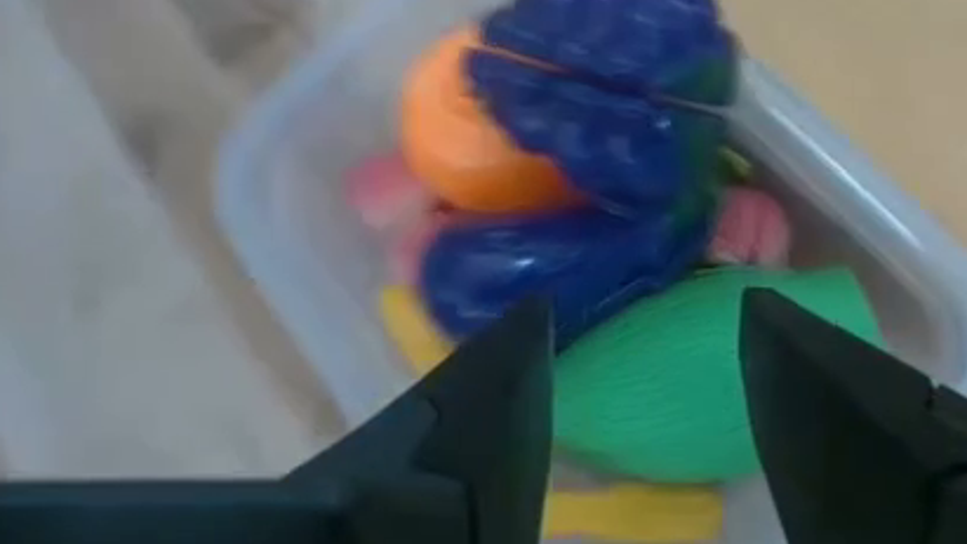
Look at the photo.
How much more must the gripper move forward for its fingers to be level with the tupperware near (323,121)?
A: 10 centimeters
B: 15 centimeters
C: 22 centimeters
A
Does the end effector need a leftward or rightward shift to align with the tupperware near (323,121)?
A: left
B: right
A
